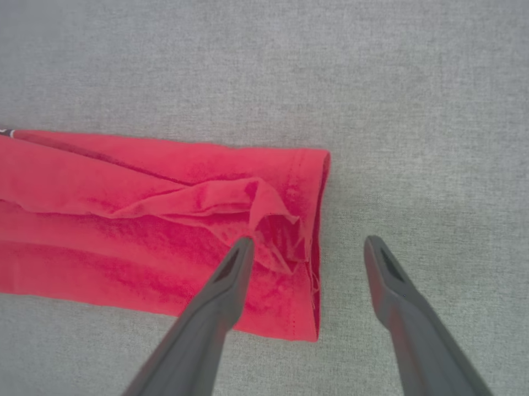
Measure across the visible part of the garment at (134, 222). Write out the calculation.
Real span ≈ 11.0 cm
Opposite edges: (128, 308), (141, 138)
Span in the image = √((141 − 128)² + (308 − 138)²) = 170 px
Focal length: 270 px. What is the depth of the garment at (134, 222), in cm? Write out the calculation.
Depth = focal length × real span ÷ span in the image = 270 × 11.0 ÷ 170 = 17.5 cm
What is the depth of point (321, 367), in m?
0.16
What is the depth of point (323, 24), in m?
0.18
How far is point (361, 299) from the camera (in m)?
0.16
